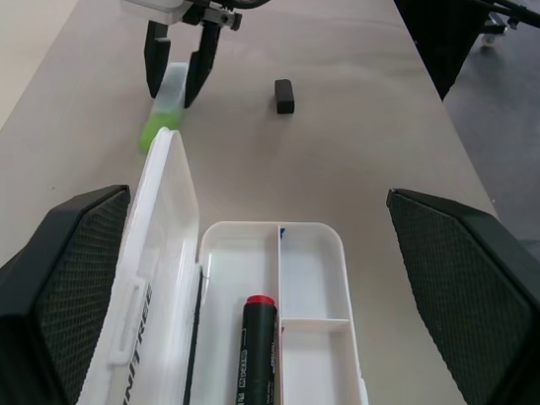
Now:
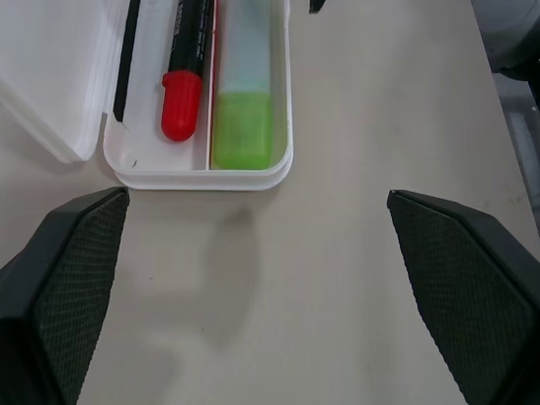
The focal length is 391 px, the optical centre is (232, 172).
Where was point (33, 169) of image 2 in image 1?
out of view
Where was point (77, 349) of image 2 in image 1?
on the gripper
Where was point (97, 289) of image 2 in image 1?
on the gripper
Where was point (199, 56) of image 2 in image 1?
out of view
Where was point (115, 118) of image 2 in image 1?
out of view
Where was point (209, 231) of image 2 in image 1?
out of view
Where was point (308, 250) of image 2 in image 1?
out of view
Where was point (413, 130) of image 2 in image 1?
out of view
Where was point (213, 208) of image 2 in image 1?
out of view
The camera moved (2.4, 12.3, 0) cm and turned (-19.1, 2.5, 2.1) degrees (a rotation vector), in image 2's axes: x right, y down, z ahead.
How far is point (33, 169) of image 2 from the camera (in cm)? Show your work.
Match in image 1: out of view, so can't triangulate
Depth ≈ 19.7 cm
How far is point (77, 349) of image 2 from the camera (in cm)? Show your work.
Match in image 1: it moves with the camera, so can't triangulate
Depth ≈ 7.0 cm
